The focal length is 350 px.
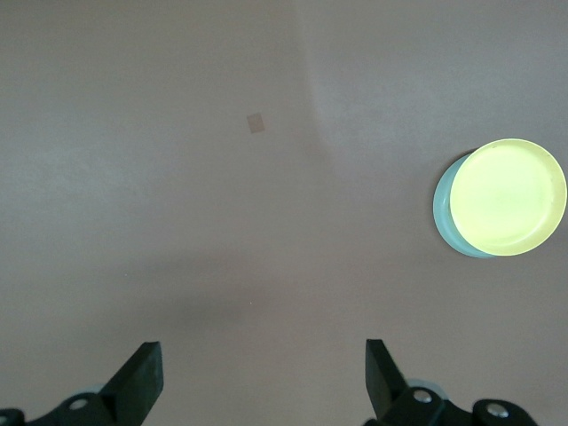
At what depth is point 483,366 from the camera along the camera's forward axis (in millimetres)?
606

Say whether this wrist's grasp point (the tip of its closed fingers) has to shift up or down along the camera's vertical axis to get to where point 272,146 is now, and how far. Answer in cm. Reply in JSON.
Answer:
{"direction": "up", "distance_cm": 17.7}

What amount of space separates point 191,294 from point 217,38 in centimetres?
42.5

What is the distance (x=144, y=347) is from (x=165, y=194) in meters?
0.462

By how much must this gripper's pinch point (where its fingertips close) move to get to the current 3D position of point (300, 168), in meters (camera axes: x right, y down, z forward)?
(0.033, -0.143, 0.404)

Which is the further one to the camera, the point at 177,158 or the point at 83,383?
the point at 83,383

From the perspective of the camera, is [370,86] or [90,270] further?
[90,270]

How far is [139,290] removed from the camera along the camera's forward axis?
59.6 centimetres

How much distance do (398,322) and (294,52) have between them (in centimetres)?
48.5

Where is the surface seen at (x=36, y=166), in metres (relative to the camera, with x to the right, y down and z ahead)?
(-0.420, -0.085, 0.572)

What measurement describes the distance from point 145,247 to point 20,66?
353mm

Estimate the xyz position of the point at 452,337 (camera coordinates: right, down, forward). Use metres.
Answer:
(0.291, 0.212, 0.600)

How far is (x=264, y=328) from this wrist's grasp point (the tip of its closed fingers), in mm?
458

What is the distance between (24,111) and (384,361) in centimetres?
67.9

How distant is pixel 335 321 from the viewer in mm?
598

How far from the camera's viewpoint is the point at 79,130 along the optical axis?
56.5 centimetres

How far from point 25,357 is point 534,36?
3.337 feet

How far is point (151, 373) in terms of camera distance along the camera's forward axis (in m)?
0.138

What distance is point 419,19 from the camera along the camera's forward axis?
53.9cm

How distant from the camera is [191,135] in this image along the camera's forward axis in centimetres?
56.4

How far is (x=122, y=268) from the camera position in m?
0.591

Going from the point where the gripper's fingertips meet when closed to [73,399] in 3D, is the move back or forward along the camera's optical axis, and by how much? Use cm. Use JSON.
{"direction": "back", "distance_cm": 6.0}

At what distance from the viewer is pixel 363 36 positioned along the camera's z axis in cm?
54.3

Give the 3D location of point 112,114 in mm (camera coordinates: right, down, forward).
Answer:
(-287, -169, 561)
